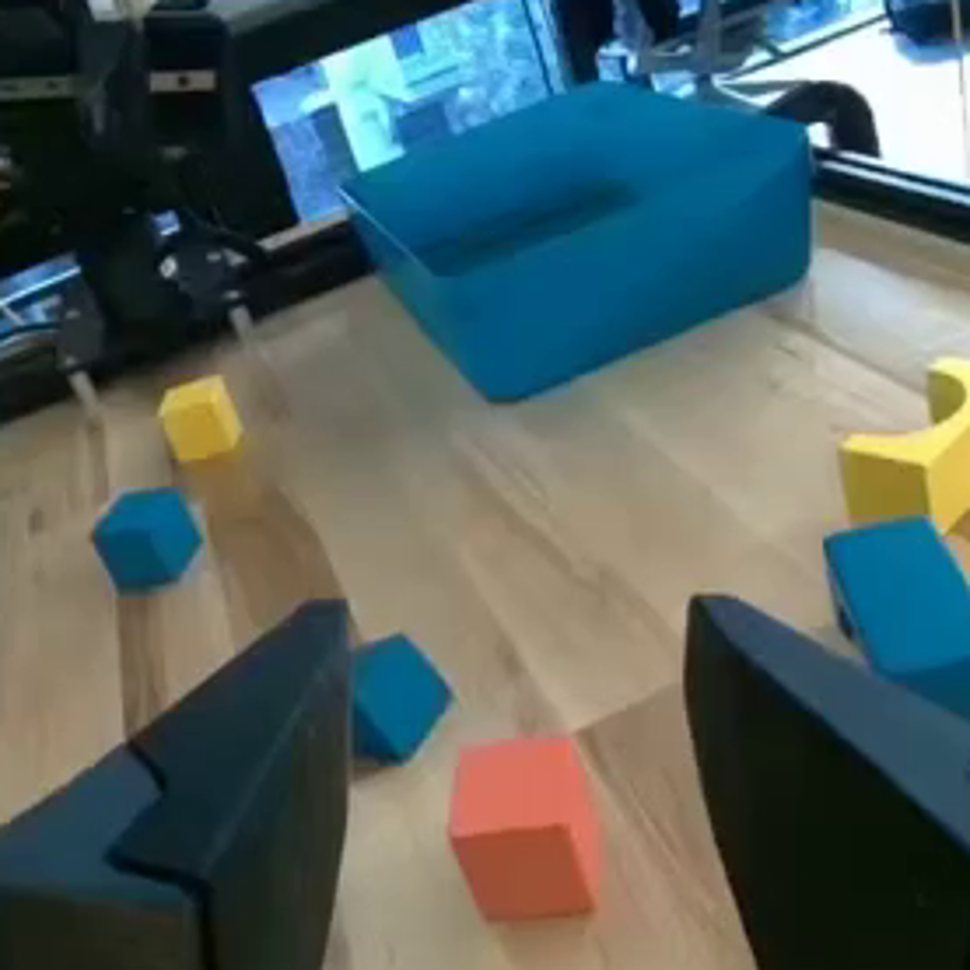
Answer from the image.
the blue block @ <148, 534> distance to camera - 459 millimetres.
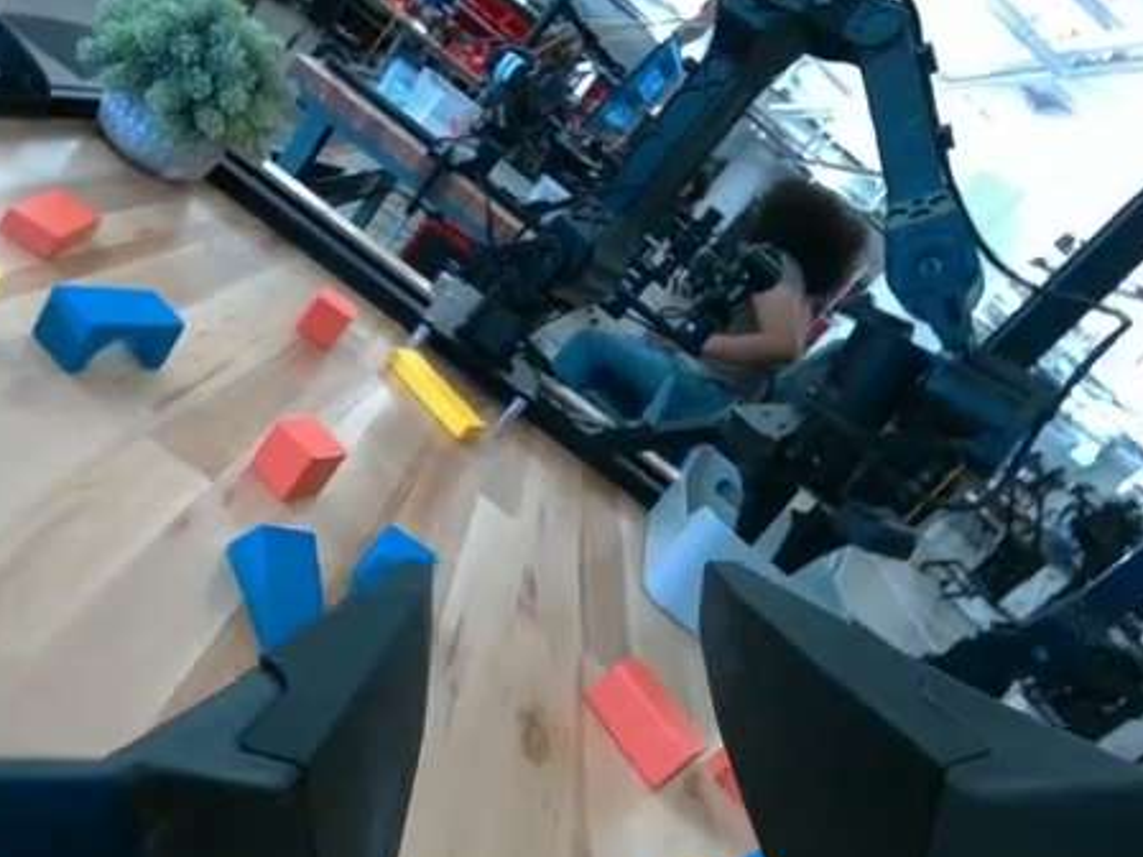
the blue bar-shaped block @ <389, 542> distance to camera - 401 millimetres.
